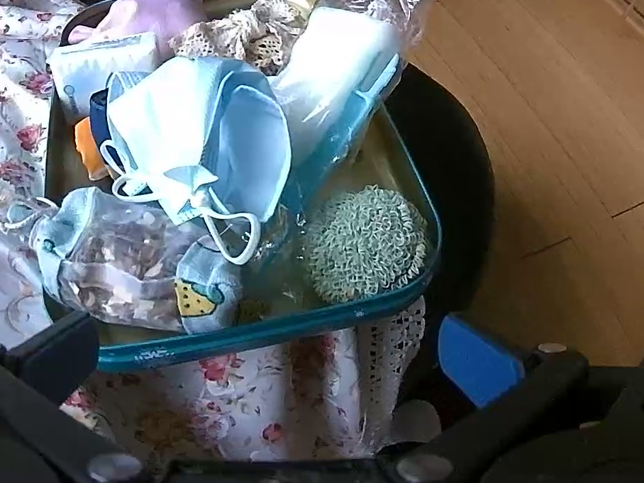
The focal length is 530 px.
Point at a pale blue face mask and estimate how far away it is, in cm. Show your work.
Pixel: (198, 131)
Edge pixels: (162, 208), (232, 59)
Apparent size = √((232 - 162)² + (208 - 59)²) = 165 px
Actual size ≈ 7.2 cm
Distance = focal length × actual size / apparent size = 530 × 7.2 / 165 = 23.1 cm
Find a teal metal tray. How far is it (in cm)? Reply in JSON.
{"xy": [384, 159], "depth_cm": 28.9}
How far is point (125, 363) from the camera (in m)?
0.221
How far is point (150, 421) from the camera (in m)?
0.272
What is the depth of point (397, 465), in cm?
6.0
